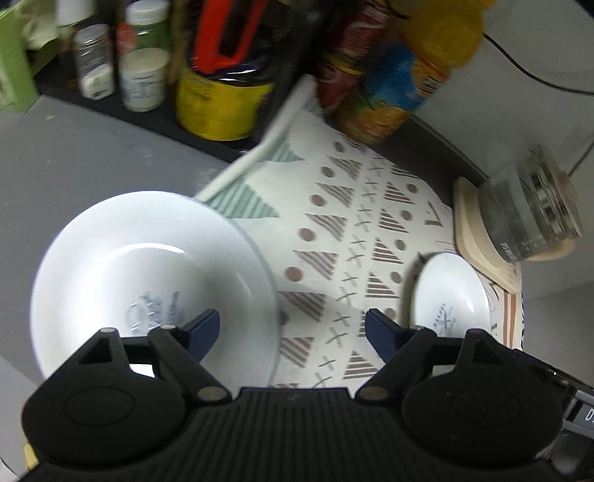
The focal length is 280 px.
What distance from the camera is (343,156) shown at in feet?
1.12

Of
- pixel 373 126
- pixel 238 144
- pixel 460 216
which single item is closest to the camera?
pixel 238 144

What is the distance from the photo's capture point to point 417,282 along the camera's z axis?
0.28 meters

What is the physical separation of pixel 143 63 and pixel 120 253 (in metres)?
0.20

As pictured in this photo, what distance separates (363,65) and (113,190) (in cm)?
32.3

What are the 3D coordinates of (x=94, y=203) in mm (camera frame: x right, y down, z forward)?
(-199, -42, 223)

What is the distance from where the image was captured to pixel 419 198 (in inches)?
14.27

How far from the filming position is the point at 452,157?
1.333 ft

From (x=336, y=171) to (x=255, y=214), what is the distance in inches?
4.89

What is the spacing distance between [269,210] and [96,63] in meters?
0.27

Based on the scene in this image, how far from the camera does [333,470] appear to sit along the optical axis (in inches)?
1.43

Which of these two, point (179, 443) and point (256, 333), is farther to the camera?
point (256, 333)

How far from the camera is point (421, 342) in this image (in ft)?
0.28

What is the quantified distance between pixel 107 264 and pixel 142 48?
220mm

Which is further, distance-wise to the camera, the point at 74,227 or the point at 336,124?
the point at 336,124

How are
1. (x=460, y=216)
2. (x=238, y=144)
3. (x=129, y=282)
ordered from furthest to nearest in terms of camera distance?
1. (x=460, y=216)
2. (x=238, y=144)
3. (x=129, y=282)

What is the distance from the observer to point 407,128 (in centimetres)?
38.6

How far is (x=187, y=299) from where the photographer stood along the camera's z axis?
21.6 centimetres

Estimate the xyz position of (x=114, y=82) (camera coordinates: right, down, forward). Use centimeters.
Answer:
(-22.3, -20.3, 24.7)

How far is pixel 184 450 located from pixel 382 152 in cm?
40.4

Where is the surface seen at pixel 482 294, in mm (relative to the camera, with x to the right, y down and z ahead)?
(278, 73, 328)

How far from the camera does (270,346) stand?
19.7cm

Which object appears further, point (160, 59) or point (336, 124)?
point (336, 124)
